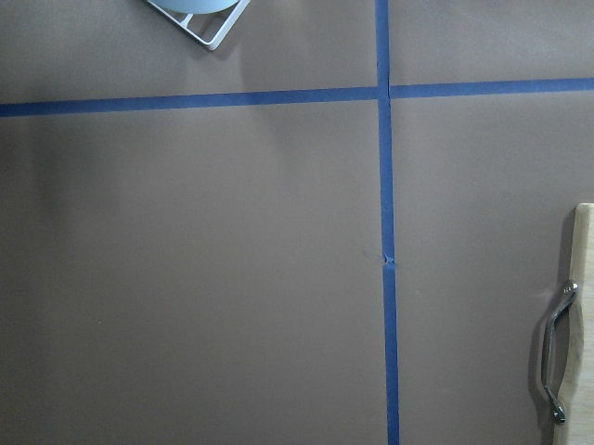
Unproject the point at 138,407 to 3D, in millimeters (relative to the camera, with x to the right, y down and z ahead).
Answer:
(-132, 152, 359)

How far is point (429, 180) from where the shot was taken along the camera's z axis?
34.4cm

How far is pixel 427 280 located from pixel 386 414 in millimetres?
118

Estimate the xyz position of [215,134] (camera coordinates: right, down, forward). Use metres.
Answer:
(-0.065, -0.071, 0.341)

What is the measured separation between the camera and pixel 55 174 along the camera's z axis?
13.54 inches

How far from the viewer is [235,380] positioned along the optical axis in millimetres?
357

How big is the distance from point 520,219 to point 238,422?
28.4cm

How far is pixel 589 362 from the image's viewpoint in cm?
33.9

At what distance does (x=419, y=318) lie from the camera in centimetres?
35.3

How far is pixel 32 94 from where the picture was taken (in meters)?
0.339

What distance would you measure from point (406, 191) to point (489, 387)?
178mm

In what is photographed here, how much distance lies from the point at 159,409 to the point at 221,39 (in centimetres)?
30.4

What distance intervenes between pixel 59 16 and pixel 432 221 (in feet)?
1.097

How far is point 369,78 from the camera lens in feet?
1.108

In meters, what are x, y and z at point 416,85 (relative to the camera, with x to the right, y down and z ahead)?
(0.093, -0.109, 0.338)

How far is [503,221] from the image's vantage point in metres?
0.346

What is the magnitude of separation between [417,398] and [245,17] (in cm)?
33.6

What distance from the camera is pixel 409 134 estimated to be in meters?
0.341
